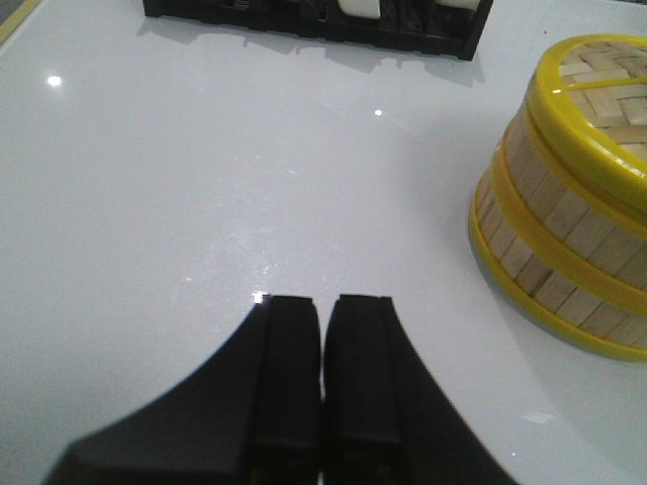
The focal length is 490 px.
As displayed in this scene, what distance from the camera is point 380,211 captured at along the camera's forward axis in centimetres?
43.3

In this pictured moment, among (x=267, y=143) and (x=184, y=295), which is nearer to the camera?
(x=184, y=295)

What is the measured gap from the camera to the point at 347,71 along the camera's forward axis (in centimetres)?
56.9

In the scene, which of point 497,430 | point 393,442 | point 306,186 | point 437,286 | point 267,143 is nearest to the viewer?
point 393,442

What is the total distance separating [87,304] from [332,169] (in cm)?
23.2

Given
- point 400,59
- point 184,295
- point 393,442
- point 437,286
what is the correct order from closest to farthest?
point 393,442, point 184,295, point 437,286, point 400,59

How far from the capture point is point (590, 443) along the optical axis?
320mm

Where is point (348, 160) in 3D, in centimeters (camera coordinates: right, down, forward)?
(2.3, -5.7, 47.2)

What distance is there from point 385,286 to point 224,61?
32.7 cm

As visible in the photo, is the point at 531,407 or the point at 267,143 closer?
the point at 531,407

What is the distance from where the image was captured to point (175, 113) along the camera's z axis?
48.7 cm

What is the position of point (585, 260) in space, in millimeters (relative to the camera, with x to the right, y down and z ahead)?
(167, 26, 320)

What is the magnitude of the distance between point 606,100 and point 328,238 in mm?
216

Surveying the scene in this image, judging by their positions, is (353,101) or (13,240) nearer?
(13,240)

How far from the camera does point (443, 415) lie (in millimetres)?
77

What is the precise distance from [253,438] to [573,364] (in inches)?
13.73

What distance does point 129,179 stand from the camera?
0.424 m

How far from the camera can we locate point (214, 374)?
0.081 meters

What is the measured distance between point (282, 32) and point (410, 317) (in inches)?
15.77

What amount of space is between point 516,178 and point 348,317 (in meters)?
0.291

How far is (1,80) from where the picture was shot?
1.611 feet

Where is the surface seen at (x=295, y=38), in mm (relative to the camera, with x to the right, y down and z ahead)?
(-35, -219, 602)

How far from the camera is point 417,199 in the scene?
0.447m
